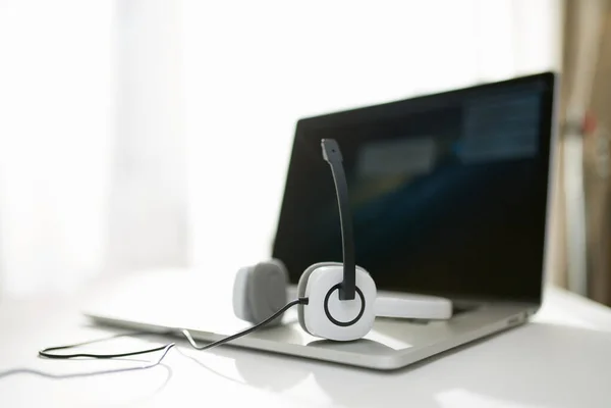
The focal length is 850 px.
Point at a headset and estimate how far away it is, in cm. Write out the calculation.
Pixel: (317, 292)
Opposite edges: (42, 356), (448, 301)
Apparent size = sqrt((448 - 42)**2 + (356 - 301)**2) = 410 px
Real size ~ 32.6 cm
Distance from the camera = focal length * real size / apparent size = 850 * 32.6 / 410 = 67.6 cm
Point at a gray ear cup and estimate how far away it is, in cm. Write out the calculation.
Pixel: (304, 285)
Opposite edges: (299, 324), (319, 262)
Apparent size = sqrt((319 - 299)**2 + (324 - 262)**2) = 65 px
Real size ~ 5.2 cm
Distance from the camera = focal length * real size / apparent size = 850 * 5.2 / 65 = 68.0 cm
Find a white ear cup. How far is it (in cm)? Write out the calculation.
Pixel: (336, 309)
Opposite edges: (299, 279), (371, 328)
Apparent size = sqrt((371 - 299)**2 + (328 - 279)**2) = 87 px
Real size ~ 6.8 cm
Distance from the camera = focal length * real size / apparent size = 850 * 6.8 / 87 = 66.4 cm
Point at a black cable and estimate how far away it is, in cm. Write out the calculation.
Pixel: (161, 347)
Opposite edges: (39, 355), (306, 304)
Apparent size = sqrt((306 - 39)**2 + (355 - 304)**2) = 272 px
Real size ~ 22.4 cm
Distance from the camera = focal length * real size / apparent size = 850 * 22.4 / 272 = 70.0 cm
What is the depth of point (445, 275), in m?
0.881
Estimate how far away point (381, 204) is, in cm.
95.2
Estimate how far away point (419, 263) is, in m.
0.907
